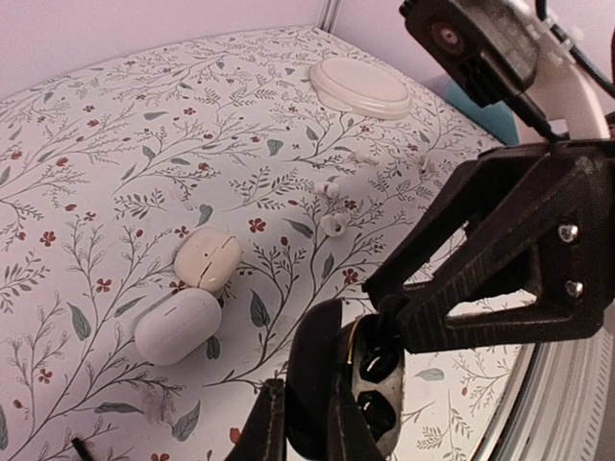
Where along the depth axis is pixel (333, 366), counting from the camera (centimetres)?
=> 8.9
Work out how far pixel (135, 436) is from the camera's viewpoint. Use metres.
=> 0.164
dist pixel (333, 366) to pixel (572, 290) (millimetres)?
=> 86
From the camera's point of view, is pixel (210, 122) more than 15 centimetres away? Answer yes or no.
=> yes
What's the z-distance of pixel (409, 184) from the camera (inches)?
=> 15.4
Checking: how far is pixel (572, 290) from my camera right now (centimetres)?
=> 8.6
